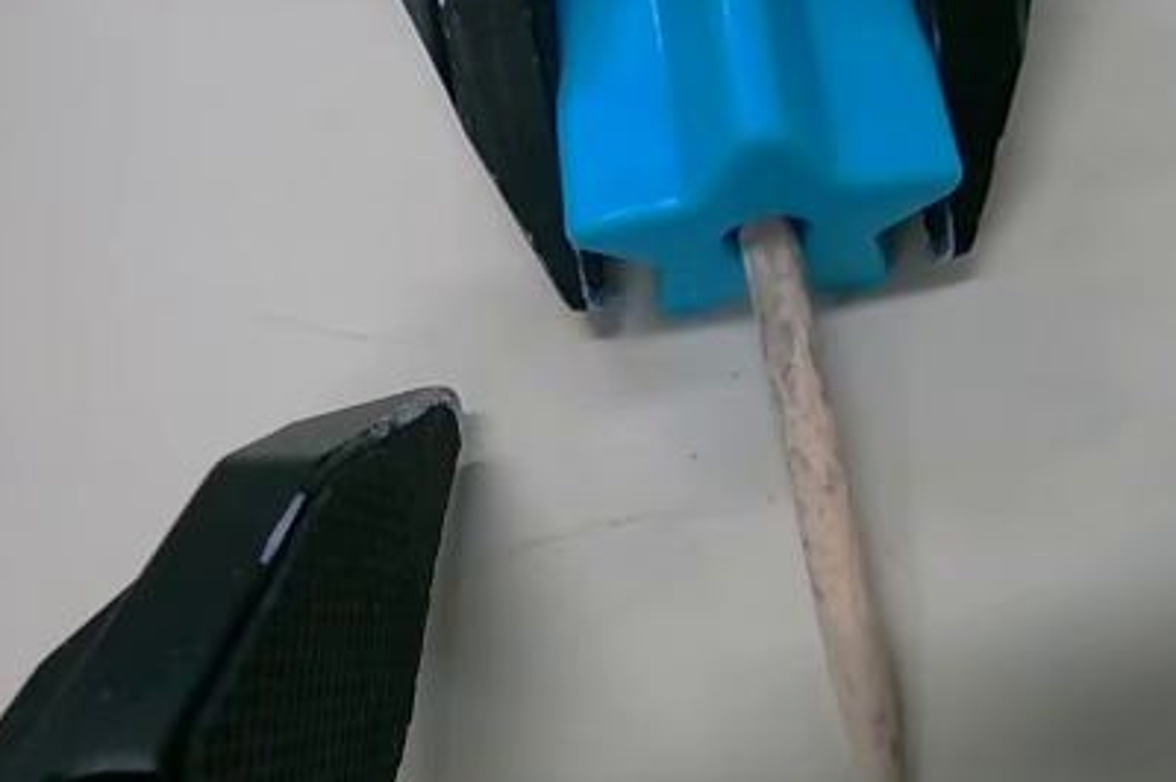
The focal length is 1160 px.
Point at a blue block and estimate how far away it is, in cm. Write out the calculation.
Pixel: (748, 63)
Endpoints: (560, 92), (924, 40)
Apparent span = sqrt((924 - 560)^2 + (92 - 40)^2) = 368 px
True span ≈ 3.1 cm
Distance = focal length * true span / apparent span = 1160 * 3.1 / 368 = 9.8 cm
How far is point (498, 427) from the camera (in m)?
0.107
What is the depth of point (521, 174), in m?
0.100
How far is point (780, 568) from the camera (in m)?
0.100
